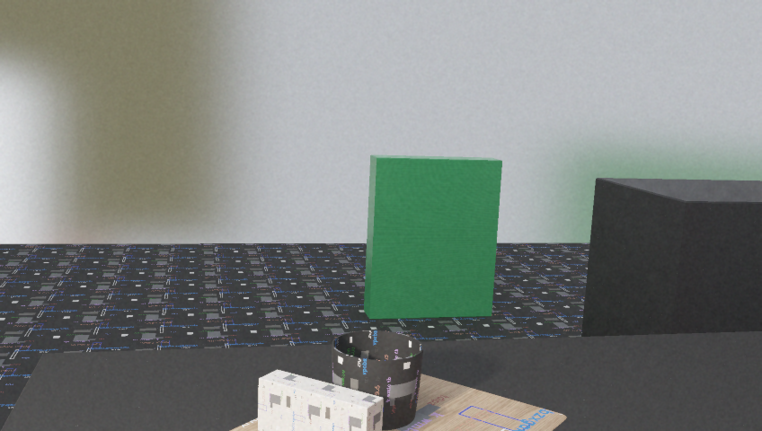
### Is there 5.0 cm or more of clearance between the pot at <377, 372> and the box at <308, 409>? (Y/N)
N

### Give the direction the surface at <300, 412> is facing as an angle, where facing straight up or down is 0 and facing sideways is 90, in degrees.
90

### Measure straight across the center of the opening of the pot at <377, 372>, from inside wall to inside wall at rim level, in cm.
11.1

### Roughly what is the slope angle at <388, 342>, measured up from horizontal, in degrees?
88

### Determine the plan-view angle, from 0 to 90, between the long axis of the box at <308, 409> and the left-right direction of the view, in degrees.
30

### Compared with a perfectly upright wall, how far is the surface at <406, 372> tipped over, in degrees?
2

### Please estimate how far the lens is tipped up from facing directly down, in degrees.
80

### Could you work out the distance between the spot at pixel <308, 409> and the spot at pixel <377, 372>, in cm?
9.4

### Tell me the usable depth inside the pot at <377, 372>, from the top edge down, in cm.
8.9

